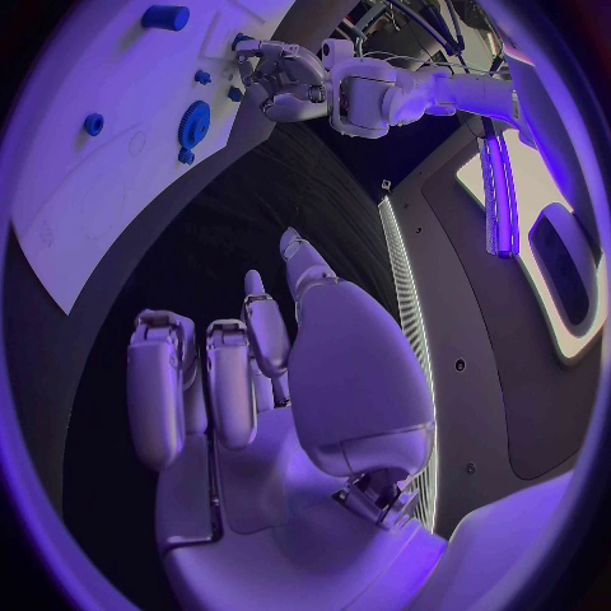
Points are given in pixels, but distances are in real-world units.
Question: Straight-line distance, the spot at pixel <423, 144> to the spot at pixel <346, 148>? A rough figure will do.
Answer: 1.4 m

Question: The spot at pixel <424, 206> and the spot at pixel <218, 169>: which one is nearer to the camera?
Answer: The spot at pixel <218, 169>

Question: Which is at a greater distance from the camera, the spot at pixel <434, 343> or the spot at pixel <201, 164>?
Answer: The spot at pixel <434, 343>

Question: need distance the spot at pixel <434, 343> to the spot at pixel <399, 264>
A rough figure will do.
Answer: 1.0 m

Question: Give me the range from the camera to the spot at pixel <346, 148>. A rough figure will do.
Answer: 2.4 m

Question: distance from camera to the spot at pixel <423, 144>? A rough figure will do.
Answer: 2.0 m

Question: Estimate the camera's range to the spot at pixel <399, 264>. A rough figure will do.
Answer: 1.9 m

